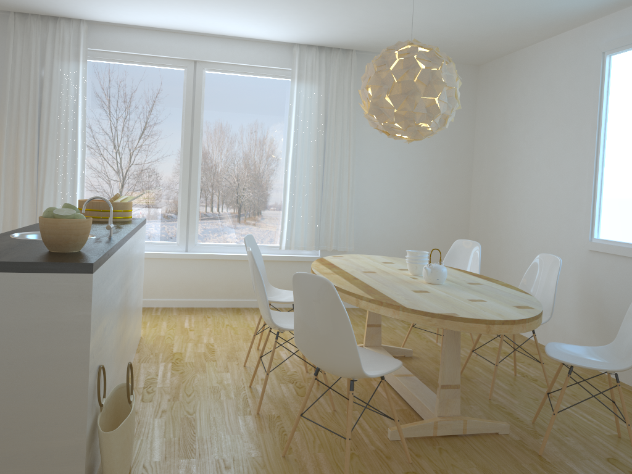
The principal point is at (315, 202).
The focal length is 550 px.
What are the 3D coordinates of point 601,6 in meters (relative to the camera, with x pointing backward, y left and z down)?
(-4.01, -2.09, -1.44)

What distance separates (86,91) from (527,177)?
4216 mm

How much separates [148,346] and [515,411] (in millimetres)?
2608

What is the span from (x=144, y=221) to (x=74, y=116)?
162cm

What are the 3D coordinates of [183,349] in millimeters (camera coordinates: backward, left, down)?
(-4098, 993, 1104)

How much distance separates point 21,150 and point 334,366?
13.1ft

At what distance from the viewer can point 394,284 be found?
126 inches

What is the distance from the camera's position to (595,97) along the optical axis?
4.21m

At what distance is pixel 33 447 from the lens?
6.55ft

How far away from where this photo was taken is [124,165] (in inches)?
211

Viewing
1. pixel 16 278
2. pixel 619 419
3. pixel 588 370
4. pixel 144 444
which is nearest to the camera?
pixel 16 278

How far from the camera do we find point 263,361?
3.93 m

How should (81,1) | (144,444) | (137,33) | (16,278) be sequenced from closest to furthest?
(16,278) → (144,444) → (81,1) → (137,33)

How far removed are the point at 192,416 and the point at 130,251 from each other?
3.38ft

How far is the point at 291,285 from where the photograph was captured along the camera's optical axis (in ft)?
18.7

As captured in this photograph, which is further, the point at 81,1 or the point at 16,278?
the point at 81,1

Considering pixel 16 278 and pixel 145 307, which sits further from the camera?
pixel 145 307

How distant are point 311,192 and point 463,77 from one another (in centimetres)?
215

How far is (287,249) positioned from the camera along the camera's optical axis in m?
5.56

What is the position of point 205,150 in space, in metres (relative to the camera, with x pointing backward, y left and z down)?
(-5.53, 1.12, -0.52)

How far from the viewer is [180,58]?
538 centimetres

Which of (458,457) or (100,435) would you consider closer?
(100,435)

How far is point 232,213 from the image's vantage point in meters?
5.62
